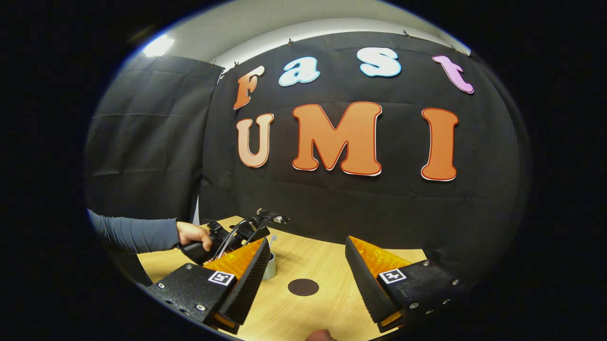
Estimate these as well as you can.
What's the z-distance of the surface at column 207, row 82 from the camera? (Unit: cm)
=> 76.3
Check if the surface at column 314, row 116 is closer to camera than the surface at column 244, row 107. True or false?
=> True.
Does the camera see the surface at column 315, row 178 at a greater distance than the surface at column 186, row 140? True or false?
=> False.
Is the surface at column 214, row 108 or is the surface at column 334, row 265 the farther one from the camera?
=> surface at column 214, row 108
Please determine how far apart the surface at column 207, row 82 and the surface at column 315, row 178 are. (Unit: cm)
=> 116.1
